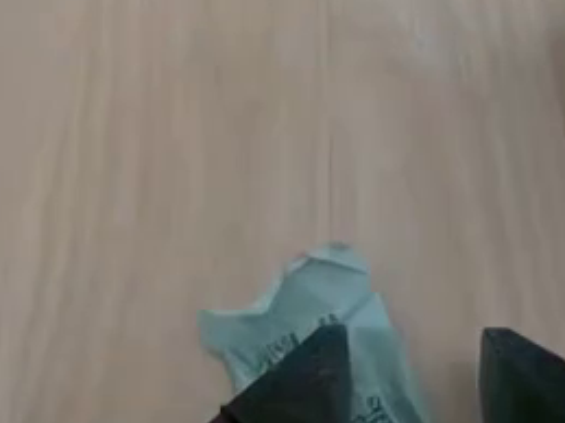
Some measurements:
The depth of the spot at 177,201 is 11.0 cm.
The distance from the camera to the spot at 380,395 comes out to 10.0 cm.
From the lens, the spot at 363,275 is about 10.7 cm away.
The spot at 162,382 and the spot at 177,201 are 2.8 cm apart.
